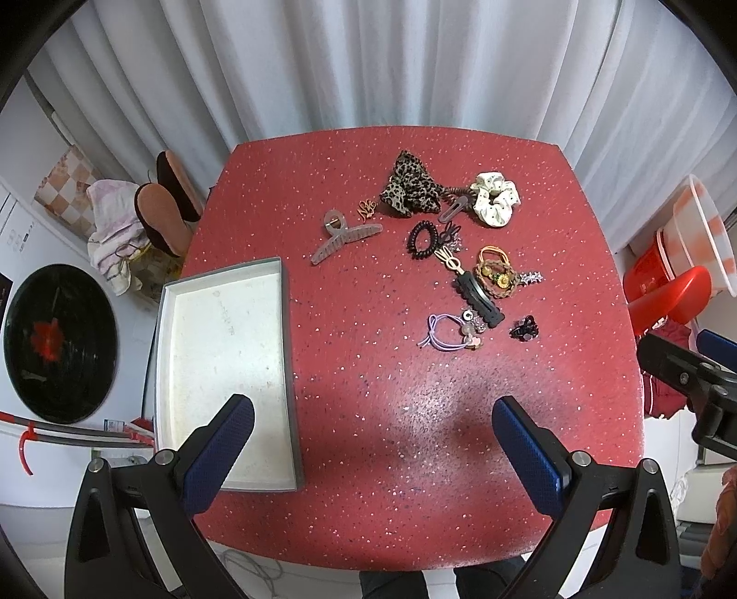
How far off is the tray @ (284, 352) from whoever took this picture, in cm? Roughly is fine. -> Roughly 31 cm
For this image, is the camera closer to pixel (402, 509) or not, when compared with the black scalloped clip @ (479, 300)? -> Yes
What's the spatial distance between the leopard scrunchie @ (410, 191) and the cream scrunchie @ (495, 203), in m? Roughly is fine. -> Roughly 0.14 m
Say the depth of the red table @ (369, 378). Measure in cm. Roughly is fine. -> Roughly 33 cm
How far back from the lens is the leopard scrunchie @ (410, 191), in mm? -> Roughly 393 mm
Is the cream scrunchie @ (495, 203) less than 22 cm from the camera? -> No
